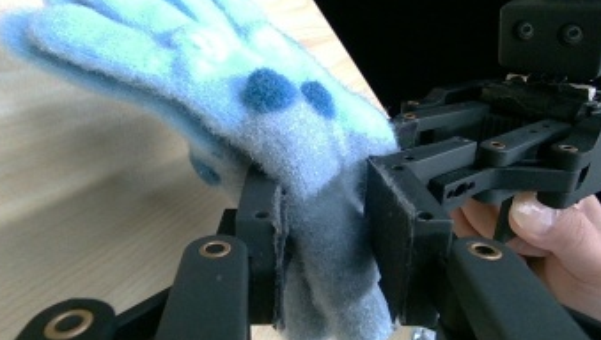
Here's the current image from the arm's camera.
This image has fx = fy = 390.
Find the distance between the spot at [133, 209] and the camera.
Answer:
The spot at [133, 209] sits about 0.145m away.
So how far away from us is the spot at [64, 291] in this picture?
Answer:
Depth: 0.116m.
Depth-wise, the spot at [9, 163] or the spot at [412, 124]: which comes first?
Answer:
The spot at [9, 163].
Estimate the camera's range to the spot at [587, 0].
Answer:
0.155m or so.
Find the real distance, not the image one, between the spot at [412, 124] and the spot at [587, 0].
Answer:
That's roughly 0.087m.
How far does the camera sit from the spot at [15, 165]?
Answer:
Approximately 0.120m.
